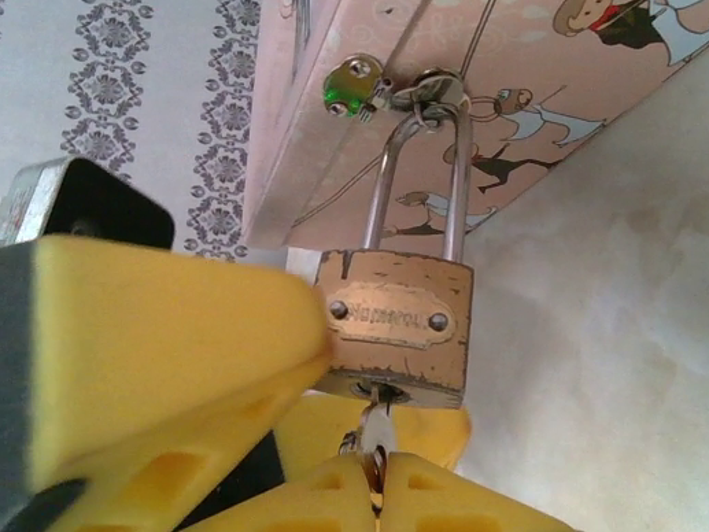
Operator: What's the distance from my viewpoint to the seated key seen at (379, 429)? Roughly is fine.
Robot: 9 cm
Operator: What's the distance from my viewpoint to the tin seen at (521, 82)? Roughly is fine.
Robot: 13 cm
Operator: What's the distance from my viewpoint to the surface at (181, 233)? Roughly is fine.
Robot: 61 cm
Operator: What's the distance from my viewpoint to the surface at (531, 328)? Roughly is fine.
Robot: 17 cm
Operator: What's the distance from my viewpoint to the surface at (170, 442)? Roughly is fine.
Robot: 6 cm
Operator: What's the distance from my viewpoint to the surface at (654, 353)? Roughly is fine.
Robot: 13 cm
